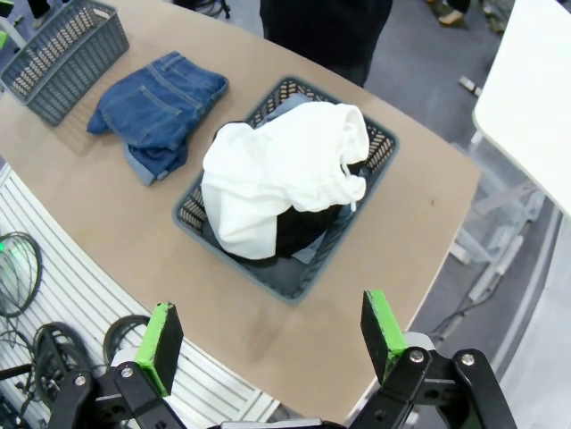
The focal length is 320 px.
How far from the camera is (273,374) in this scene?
50.7cm

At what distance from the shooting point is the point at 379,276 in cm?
54.8

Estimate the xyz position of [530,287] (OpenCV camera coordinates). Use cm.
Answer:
(134.2, 35.3, 139.7)

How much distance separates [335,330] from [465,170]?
41.4 cm

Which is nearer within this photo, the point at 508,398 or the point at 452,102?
the point at 508,398

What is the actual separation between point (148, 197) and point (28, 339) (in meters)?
0.56

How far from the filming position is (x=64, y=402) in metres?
0.07

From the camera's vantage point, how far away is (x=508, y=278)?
4.693 ft

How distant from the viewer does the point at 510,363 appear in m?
1.26

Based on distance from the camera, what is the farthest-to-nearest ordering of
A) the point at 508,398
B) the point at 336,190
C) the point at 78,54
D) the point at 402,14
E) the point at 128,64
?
1. the point at 402,14
2. the point at 508,398
3. the point at 128,64
4. the point at 78,54
5. the point at 336,190

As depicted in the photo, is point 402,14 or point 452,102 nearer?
point 452,102

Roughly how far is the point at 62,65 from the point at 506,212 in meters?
1.92

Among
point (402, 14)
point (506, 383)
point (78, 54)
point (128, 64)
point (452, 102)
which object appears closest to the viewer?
point (78, 54)

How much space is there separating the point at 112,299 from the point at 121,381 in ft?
2.27

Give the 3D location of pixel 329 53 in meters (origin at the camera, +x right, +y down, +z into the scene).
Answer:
(0.112, -0.430, 0.745)

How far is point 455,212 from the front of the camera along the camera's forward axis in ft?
1.89

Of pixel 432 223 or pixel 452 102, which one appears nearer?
pixel 432 223

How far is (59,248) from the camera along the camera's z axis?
68.8 centimetres

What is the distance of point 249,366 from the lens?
0.51m

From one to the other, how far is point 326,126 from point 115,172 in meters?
0.45

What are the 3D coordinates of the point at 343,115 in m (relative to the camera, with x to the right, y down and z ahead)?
(0.068, -0.125, 0.362)

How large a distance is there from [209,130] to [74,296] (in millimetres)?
514

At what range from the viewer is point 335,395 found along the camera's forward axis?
19.68 inches
